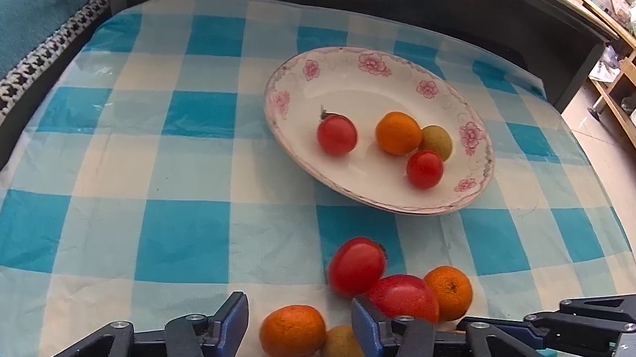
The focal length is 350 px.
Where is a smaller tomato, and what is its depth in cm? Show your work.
Position in the image: (424, 169)
Endpoints: (425, 150), (425, 189)
Apparent size = 189 − 150 = 39 px
True size ≈ 2.7 cm
Distance from the camera = focal length × true size / apparent size = 350 × 2.7 / 39 = 24.2 cm
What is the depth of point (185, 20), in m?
0.295
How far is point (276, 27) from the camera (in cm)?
31.9
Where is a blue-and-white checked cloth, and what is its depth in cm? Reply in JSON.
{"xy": [147, 195], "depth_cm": 20.8}
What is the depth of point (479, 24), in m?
0.323
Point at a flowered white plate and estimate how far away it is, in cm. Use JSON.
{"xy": [361, 84], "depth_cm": 29.1}
